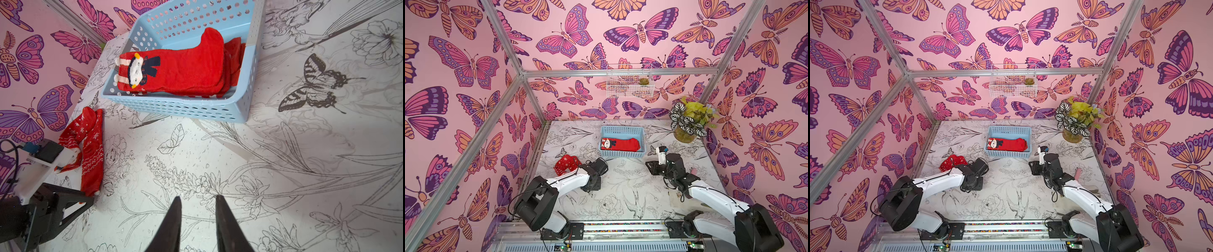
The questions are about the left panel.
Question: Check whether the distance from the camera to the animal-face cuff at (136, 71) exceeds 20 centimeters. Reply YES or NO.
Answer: YES

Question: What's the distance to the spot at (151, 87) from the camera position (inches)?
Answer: Maybe 10.9 inches.

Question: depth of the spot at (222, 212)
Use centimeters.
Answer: Roughly 7.7 centimeters.

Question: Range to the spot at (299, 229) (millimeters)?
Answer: Close to 147 millimeters.

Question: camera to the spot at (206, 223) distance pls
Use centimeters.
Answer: About 19.0 centimeters from the camera.

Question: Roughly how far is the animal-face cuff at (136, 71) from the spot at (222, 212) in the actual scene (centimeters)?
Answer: Just about 30.5 centimeters.

